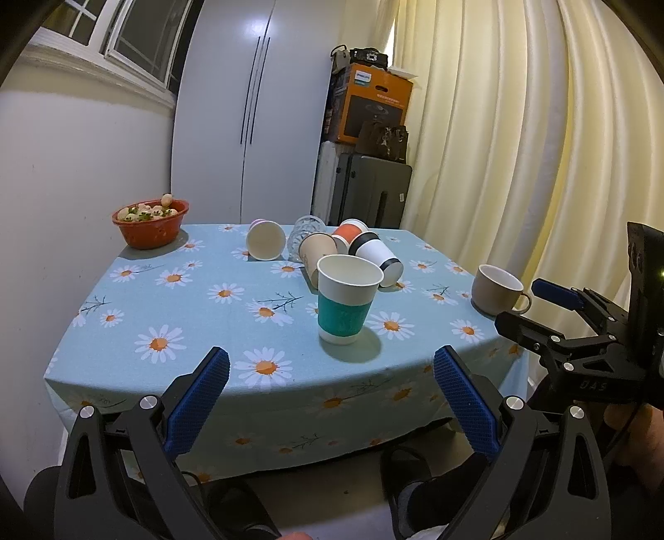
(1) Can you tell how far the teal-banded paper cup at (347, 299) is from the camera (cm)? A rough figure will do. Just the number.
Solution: 26
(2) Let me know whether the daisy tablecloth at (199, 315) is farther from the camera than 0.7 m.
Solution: No.
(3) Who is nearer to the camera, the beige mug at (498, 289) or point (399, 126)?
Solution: beige mug at (498, 289)
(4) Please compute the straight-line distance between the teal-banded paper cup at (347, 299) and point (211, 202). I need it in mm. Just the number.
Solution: 1624
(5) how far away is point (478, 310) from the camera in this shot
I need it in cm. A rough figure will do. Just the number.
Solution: 42
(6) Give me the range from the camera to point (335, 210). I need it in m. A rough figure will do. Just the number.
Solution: 1.55
